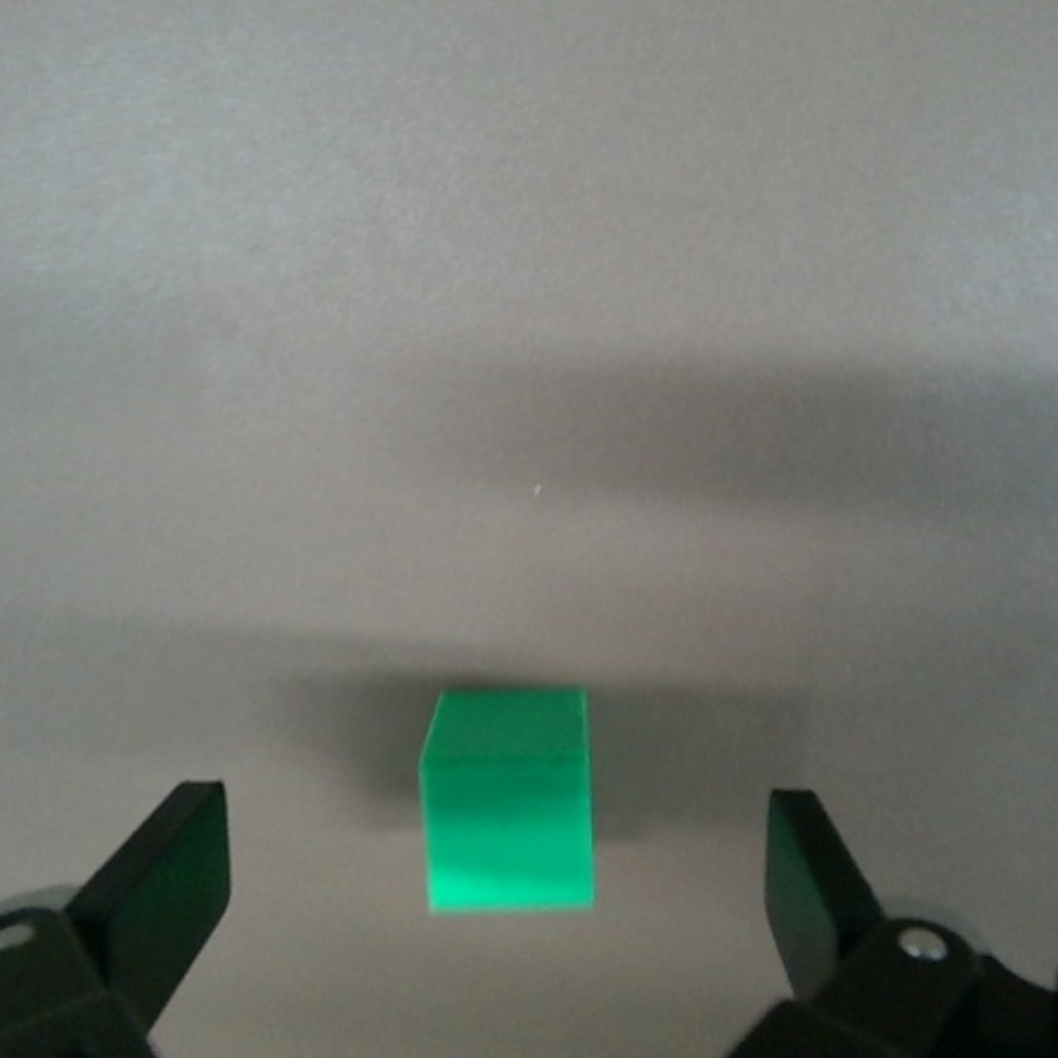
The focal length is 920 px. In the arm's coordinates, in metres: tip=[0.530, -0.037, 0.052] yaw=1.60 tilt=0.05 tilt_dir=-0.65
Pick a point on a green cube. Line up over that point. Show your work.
Green cube: at (505, 772)
Spot straight below the gripper: (503, 823)
Gap right in the image ≈ 0.000 m
Gap up in the image ≈ 0.010 m
Image right, in the arm's axes = (cos(yaw), sin(yaw)) = (cos(1.60), sin(1.60)) = (-0.029, 1.000)
Image up, in the arm's axes = (-sin(yaw), cos(yaw)) = (-1.000, -0.029)
Move = gap right × image right + gap up × image up = 0.000 × (-0.029, 1.000) + 0.010 × (-1.000, -0.029) = (-0.010, 0.000) m
Target = tip + move = (0.530, -0.037) + (-0.010, 0.000) = (0.520, -0.037) m
Distance to move = √((-0.010)² + 0.000²) = 0.010 m
Already lined up (within 0.02 m)? 0.010 < 0.02, so yes
